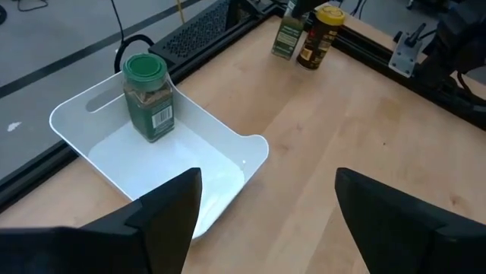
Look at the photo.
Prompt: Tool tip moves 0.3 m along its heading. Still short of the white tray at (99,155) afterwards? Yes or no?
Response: no

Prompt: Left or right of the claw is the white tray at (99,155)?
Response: left

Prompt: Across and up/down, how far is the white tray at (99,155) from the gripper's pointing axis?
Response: left 0.190 m, down 0.066 m

